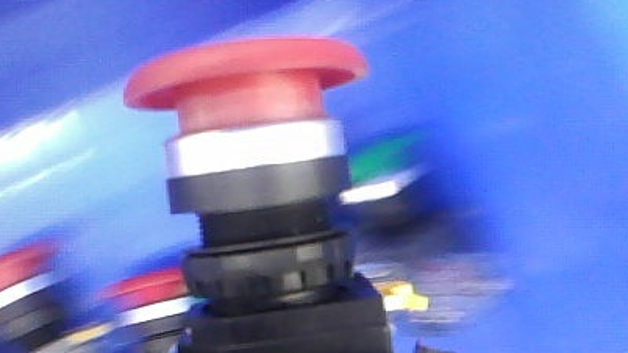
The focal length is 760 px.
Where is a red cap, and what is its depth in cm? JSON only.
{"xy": [263, 80], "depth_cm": 10.5}
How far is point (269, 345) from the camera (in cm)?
10.6
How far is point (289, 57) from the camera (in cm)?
10.4
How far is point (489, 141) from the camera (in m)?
0.242
